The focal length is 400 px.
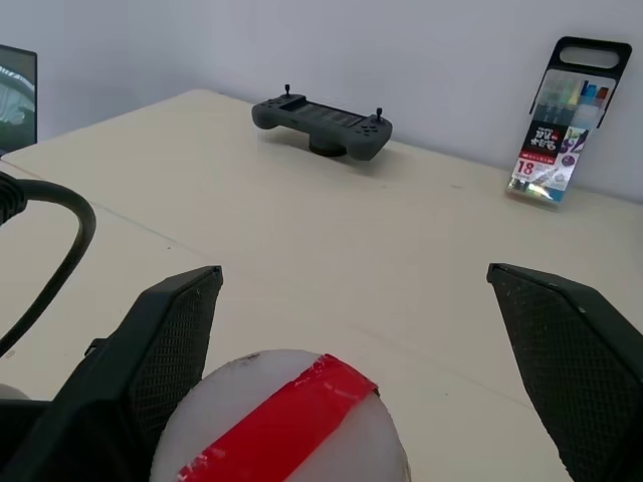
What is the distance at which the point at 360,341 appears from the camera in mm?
318

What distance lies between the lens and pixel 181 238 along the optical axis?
16.24 inches

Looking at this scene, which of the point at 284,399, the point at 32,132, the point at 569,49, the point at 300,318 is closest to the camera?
the point at 284,399

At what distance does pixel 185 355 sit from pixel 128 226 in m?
0.39

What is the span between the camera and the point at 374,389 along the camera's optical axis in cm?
6.9

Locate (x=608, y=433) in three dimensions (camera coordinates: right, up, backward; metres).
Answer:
(0.046, -0.030, -0.062)

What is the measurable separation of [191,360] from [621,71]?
582mm

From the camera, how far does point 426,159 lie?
0.60 metres

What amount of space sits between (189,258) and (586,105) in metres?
0.49

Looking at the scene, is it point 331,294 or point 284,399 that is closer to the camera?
point 284,399

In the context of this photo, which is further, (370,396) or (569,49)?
(569,49)

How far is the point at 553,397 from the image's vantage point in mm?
76

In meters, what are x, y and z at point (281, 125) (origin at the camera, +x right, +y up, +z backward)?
(-0.055, 0.173, -0.585)

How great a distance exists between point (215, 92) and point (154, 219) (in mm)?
459

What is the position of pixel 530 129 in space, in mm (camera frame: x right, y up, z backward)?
(265, 141, -493)

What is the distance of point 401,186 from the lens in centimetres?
52.9

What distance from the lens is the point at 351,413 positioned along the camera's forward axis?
6.2 cm

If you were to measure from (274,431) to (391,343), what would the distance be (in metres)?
0.27

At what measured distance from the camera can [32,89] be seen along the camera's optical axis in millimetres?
803

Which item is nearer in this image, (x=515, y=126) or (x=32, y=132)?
(x=515, y=126)

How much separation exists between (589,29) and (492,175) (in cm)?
20.2

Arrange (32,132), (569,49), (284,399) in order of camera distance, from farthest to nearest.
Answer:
(32,132) → (569,49) → (284,399)

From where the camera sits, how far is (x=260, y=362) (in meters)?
0.07
